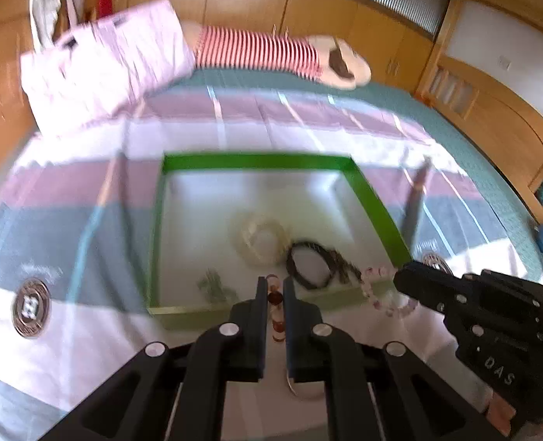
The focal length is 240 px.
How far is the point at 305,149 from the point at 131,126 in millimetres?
393

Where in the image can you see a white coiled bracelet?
[260,236]

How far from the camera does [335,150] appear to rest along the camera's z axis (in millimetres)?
500

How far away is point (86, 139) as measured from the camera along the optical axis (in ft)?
1.267

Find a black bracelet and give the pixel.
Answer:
(310, 264)

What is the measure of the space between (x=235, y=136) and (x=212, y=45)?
59.4cm

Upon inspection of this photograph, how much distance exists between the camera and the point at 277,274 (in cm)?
28.2

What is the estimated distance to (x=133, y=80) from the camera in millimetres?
453

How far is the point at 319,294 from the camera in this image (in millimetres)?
197

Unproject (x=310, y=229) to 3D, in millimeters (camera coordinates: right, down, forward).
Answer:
(55, 12, 338)

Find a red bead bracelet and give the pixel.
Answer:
(275, 298)

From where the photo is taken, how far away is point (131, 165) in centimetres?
35.7

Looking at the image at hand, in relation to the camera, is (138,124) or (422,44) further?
(422,44)

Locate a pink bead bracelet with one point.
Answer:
[380, 291]

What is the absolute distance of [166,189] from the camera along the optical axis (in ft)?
0.954

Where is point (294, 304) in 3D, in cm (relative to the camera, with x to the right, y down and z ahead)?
(0.9, 3.5, 9.5)

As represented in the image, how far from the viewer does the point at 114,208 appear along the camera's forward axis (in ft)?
0.947

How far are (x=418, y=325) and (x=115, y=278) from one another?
15.53 inches

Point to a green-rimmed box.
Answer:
(258, 162)

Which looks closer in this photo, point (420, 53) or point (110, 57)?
point (110, 57)

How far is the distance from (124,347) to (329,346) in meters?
0.226

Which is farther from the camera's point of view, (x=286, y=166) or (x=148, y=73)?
(x=148, y=73)

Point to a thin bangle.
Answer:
(299, 388)
